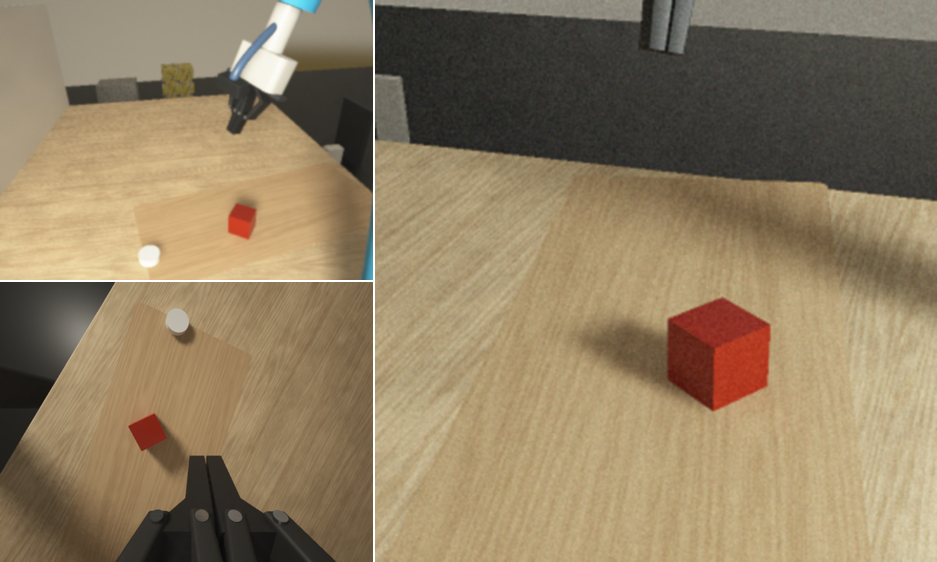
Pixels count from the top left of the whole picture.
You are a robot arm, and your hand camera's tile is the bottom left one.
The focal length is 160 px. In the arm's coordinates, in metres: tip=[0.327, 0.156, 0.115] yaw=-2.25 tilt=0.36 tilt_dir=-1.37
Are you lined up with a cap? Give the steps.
Cap: at (177, 322)
Going straight down, the gripper lands at: (167, 428)
Error right in the picture ≈ 0.018 m
Error up in the picture ≈ 0.187 m
Picture right, in the arm's axes = (cos(yaw), sin(yaw)) = (cos(-2.25), sin(-2.25)) = (-0.628, -0.778)
Picture up, in the arm's axes = (-sin(yaw), cos(yaw)) = (0.778, -0.628)
Move = error right × picture right + error up × picture up = 0.018 × (-0.628, -0.778) + 0.187 × (0.778, -0.628) = (0.134, -0.131) m
Target = tip + move = (0.327, 0.156) + (0.134, -0.131) = (0.461, 0.025) m
Distance to move = √(0.134² + (-0.131)²) = 0.187 m
Lined up (within 0.02 m)? 0.187 ≥ 0.02, so no
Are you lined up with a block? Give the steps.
Block: at (147, 432)
Going straight down, the gripper lands at: (167, 428)
Error right in the picture ≈ -0.035 m
Error up in the picture ≈ 0.000 m
Picture right, in the arm's axes = (cos(yaw), sin(yaw)) = (cos(-2.25), sin(-2.25)) = (-0.628, -0.778)
Picture up, in the arm's axes = (-sin(yaw), cos(yaw)) = (0.778, -0.628)
Move = error right × picture right + error up × picture up = -0.035 × (-0.628, -0.778) + 0.000 × (0.778, -0.628) = (0.022, 0.027) m
Target = tip + move = (0.327, 0.156) + (0.022, 0.027) = (0.349, 0.183) m
Distance to move = √(0.022² + 0.027²) = 0.035 m
Lined up (within 0.02 m)? 0.035 ≥ 0.02, so no
